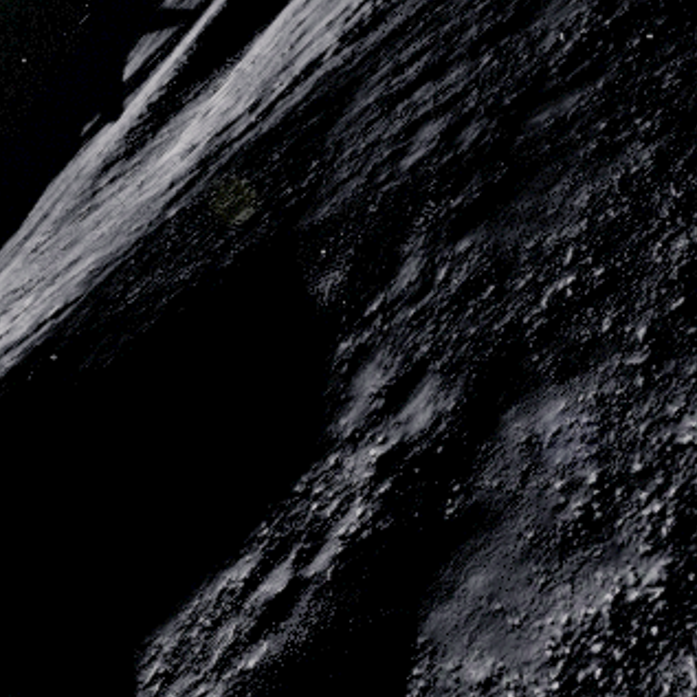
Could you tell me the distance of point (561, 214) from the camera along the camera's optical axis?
7150mm

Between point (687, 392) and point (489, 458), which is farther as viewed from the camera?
point (489, 458)

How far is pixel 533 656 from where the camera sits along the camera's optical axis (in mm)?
4906

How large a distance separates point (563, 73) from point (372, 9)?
8370 mm

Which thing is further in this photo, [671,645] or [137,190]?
[137,190]

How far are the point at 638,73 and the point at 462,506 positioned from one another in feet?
16.9

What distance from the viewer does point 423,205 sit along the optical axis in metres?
9.05

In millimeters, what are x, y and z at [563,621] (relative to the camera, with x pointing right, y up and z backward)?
(1485, -1845, -4892)

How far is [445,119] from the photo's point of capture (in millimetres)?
9886

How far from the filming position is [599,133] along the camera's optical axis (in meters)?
7.42

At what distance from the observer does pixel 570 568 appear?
5.07 m

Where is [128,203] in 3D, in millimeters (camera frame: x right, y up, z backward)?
(-6165, 4170, -19897)

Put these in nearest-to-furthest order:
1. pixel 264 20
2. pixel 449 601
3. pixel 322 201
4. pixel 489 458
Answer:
pixel 449 601 < pixel 489 458 < pixel 322 201 < pixel 264 20

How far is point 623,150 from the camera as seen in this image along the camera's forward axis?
7.03 meters

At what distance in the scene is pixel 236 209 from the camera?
1303cm

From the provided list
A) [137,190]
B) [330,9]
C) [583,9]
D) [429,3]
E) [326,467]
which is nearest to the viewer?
[326,467]

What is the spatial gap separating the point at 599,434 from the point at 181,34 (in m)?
50.0

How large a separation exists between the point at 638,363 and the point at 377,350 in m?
3.24

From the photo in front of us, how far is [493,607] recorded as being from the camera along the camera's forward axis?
5313 mm

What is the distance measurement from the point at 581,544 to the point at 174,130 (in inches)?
887

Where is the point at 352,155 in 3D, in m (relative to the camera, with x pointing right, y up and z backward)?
(0.09, 3.20, -11.32)

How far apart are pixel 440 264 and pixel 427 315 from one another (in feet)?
2.32

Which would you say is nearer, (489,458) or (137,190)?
(489,458)
